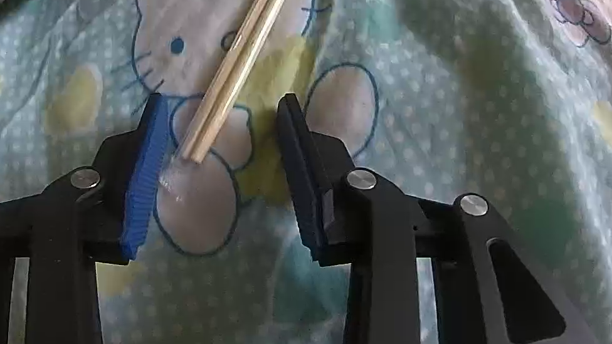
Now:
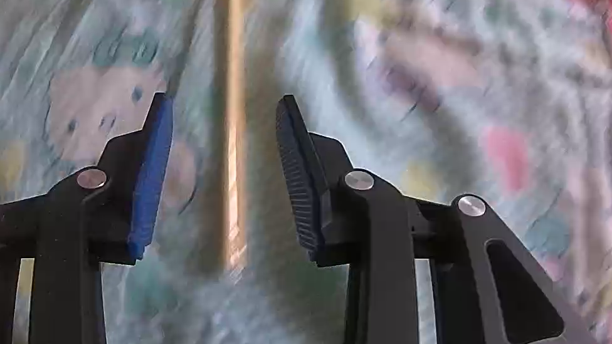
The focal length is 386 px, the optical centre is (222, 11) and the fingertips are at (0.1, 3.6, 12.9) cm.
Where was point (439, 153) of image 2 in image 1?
out of view
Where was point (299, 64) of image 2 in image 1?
out of view
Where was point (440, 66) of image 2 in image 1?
[599, 0]
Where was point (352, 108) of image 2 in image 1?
[536, 30]
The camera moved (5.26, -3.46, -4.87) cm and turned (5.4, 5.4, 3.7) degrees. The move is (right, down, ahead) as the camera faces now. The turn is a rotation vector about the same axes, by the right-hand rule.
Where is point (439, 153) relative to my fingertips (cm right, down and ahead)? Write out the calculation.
Match in image 1: out of view, so can't triangulate
Estimated depth ≈ 15.0 cm
Right of the camera ≈ 10.1 cm
Down from the camera ≈ 6.6 cm
Offset = (right, down, depth) - fingertips = (10.1, 6.6, 15.0) - (0.1, 3.6, 12.9) = (10.0, 3.0, 2.1) cm
If I closed now, would that point be between the fingertips? no
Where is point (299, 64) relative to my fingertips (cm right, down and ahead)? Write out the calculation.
Match in image 1: out of view, so can't triangulate
Estimated depth ≈ 19.9 cm
Right of the camera = (x - centre x) · depth / focal length = (299 - 222) · 19.9 / 386 = 4.0 cm
Down from the camera = (y - centre y) · depth / focal length = (64 - 11) · 19.9 / 386 = 2.7 cm
Offset = (right, down, depth) - fingertips = (4.0, 2.7, 19.9) - (0.1, 3.6, 12.9) = (3.9, -0.9, 7.0) cm
If I closed now, would that point be between the fingertips? no
